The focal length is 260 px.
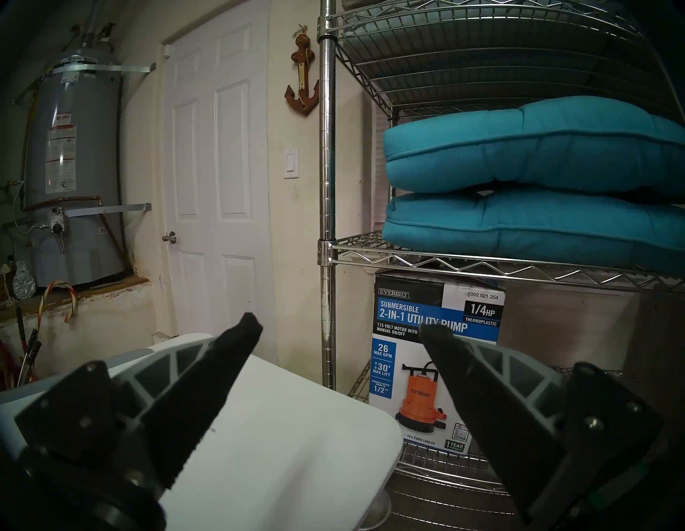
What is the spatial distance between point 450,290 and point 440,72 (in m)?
0.461

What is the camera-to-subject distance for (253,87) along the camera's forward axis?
1.030 metres

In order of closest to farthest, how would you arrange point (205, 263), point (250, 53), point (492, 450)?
point (492, 450) → point (250, 53) → point (205, 263)

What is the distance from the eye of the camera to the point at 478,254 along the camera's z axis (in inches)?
12.91

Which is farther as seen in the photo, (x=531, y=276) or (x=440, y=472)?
(x=440, y=472)

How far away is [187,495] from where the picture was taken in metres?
0.191

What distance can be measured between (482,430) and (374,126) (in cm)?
93.4

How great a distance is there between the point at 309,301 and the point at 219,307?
2.000 feet

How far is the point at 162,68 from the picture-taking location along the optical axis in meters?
1.238

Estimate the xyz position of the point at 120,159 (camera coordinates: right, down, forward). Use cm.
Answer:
(-146.6, -68.5, 148.0)

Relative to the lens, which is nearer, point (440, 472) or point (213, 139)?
point (440, 472)

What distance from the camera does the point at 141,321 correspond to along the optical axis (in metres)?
1.470

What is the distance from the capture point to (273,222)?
107.9 cm

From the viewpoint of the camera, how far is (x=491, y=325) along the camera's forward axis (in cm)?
36.9

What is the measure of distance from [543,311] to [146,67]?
7.417 ft

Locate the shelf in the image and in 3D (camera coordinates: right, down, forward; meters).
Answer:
(328, 185), at (-0.020, -0.121, 0.402)

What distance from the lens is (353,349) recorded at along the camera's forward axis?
3.368 ft

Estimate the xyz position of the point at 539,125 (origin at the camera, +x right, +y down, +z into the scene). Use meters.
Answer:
(0.206, -0.142, 0.234)
